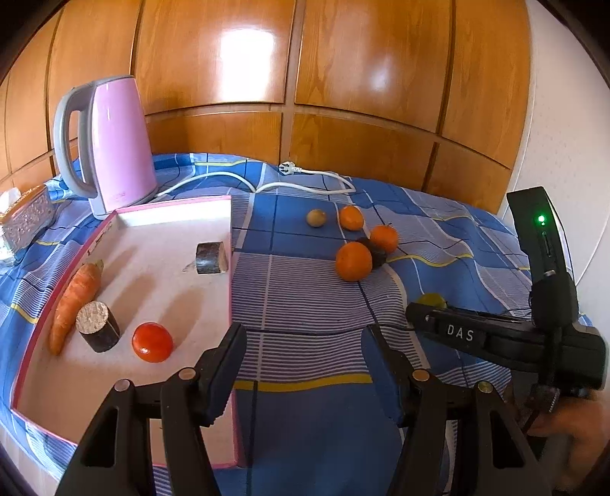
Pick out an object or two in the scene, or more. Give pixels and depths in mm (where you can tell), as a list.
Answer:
- tomato (152,342): 124 mm
- carrot (76,293)
- green fruit (431,298): 197 mm
- pink kettle (110,141)
- tissue box (26,219)
- pink tray (172,206): 274 mm

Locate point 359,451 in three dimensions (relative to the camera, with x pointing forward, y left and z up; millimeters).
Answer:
(105, -34, -112)

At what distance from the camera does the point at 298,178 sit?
448mm

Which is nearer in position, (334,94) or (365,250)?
(365,250)

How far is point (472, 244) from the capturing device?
32.2cm

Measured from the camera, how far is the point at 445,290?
237mm

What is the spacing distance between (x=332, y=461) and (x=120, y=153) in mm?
443

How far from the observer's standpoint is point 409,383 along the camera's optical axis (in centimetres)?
6.9

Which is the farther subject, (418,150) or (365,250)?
(418,150)

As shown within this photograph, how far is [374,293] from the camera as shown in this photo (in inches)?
8.87

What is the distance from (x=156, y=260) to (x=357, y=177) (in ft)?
1.581

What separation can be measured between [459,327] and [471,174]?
2.209 feet

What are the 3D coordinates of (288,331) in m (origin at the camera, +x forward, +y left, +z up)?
(0.177, 0.011, -0.051)

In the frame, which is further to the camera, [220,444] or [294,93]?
[294,93]

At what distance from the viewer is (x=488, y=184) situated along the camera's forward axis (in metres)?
0.551

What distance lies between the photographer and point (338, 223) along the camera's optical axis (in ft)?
1.109

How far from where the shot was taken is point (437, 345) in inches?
6.87

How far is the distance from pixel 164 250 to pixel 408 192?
0.517 metres
